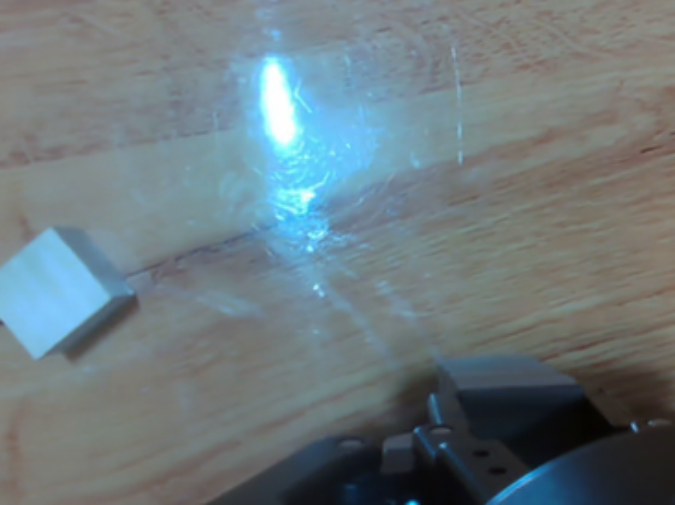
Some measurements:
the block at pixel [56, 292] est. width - 3.7 centimetres.
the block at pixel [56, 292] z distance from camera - 25.9 centimetres.
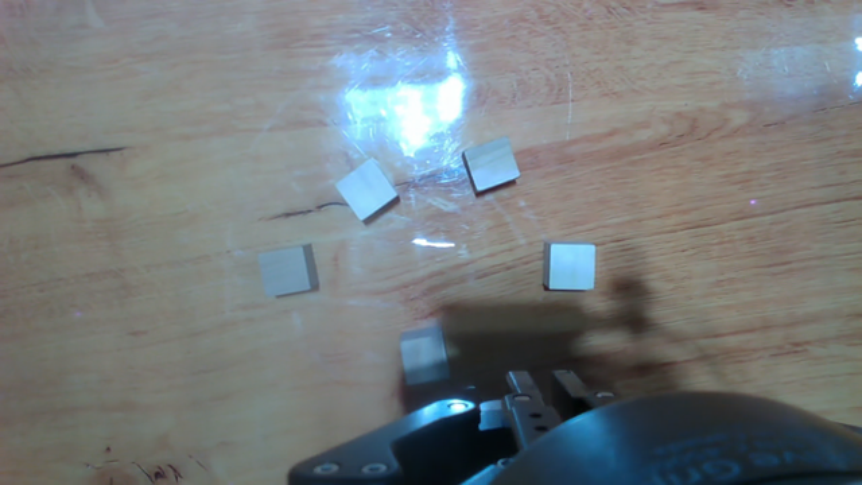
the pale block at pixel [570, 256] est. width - 3.2 centimetres.
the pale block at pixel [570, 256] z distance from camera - 39.9 centimetres.
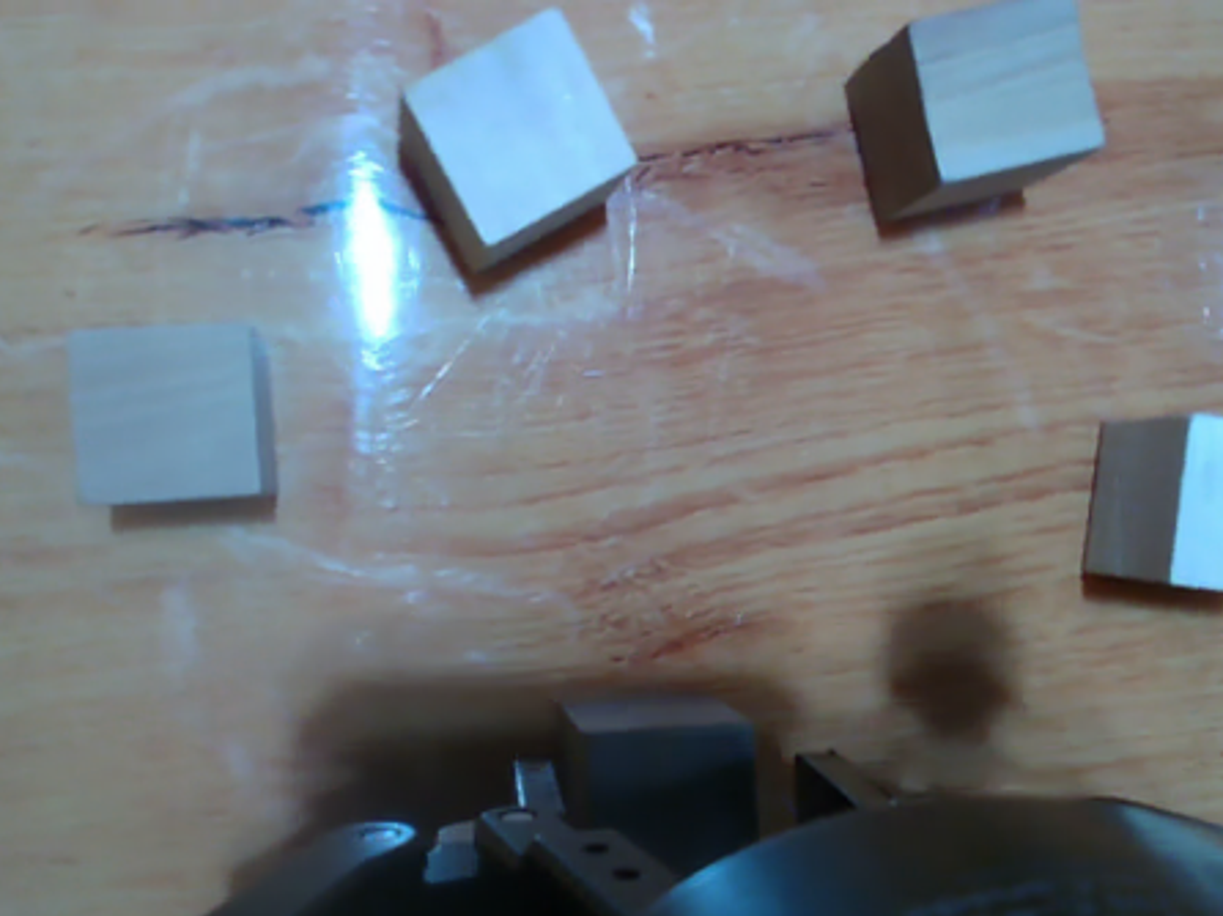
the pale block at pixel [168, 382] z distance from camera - 20.3 centimetres.
